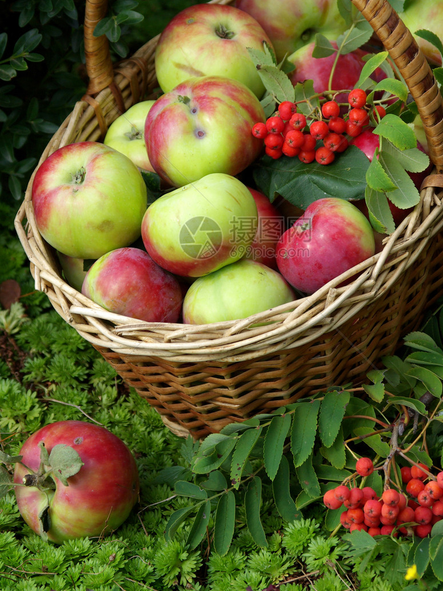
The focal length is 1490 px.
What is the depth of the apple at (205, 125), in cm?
92.3
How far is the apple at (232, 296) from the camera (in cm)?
88.1
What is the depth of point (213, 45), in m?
0.989
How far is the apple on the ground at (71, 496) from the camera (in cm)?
88.2
